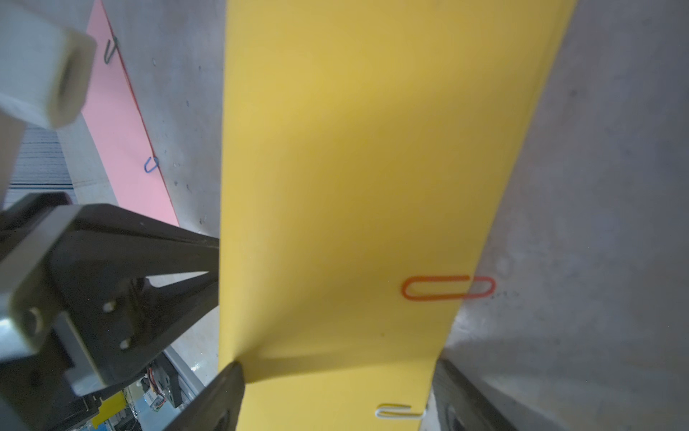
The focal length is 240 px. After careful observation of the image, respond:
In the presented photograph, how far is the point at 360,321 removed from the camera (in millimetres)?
84

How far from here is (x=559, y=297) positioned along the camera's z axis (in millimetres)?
67

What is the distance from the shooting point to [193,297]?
128 millimetres

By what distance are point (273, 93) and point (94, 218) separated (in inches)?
3.47

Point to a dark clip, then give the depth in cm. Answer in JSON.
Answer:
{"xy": [110, 50], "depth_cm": 19.1}

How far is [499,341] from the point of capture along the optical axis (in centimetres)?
7.9

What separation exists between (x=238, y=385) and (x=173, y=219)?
0.171 meters

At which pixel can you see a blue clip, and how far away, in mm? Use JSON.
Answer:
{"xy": [151, 164], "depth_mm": 205}

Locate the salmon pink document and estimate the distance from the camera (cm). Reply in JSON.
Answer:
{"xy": [122, 130], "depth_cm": 22.1}

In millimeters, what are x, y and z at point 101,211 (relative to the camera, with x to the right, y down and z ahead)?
(-94, -7, 95)

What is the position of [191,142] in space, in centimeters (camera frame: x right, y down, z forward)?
(-9.8, -5.3, 15.8)

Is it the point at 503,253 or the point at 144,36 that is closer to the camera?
the point at 503,253

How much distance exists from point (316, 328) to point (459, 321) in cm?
5.0

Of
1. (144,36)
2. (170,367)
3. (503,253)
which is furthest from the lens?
(170,367)

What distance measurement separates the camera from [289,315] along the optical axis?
0.083 m

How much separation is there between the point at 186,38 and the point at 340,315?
0.161m

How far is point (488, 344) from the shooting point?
0.266ft

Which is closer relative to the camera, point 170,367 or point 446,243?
point 446,243

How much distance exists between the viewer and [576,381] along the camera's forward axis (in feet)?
0.227

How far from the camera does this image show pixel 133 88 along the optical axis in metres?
0.189
